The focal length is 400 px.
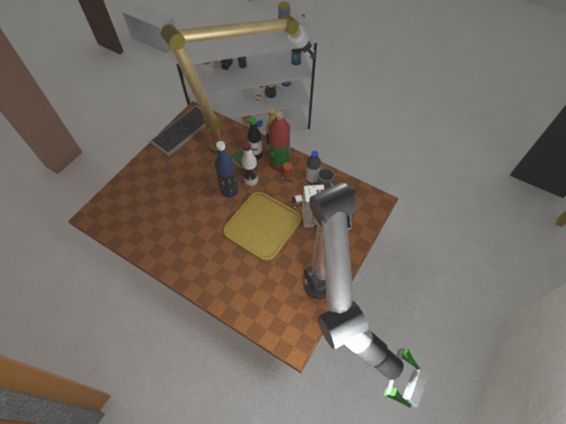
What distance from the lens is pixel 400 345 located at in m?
2.18

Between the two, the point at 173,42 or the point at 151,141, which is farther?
the point at 151,141

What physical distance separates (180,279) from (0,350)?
138.6cm

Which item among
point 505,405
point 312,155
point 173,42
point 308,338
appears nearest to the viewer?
point 173,42

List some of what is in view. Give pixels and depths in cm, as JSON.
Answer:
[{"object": "block", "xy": [415, 387], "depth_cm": 101.0}, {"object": "bottle", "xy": [279, 142], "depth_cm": 162.0}]

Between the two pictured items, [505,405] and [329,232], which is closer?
[329,232]

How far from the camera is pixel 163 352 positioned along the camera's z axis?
7.070ft

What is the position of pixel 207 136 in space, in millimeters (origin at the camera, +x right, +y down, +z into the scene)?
(-354, -354, 1893)

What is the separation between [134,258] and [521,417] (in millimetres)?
1626

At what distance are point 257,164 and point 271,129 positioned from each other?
254mm

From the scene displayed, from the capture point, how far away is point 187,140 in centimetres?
187.2

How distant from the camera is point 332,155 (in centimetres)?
285.7

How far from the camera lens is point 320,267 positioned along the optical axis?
4.255 ft

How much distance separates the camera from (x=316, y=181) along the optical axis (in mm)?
1744

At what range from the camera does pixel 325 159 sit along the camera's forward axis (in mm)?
2837

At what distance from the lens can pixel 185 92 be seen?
2.44 meters

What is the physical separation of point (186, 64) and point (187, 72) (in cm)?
3.4

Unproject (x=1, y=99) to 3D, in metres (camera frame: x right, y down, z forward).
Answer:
(-1.539, -0.614, 2.203)
